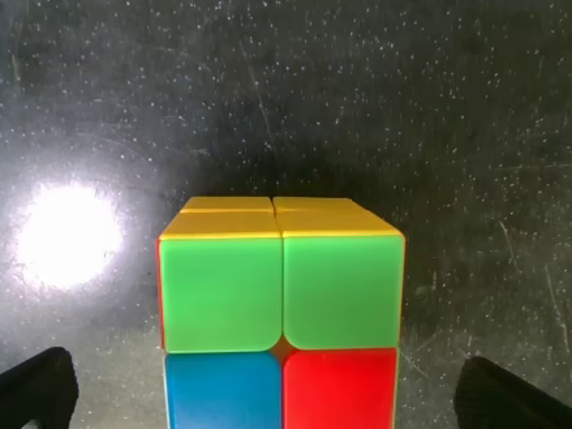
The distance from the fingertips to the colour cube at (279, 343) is 13 millimeters.
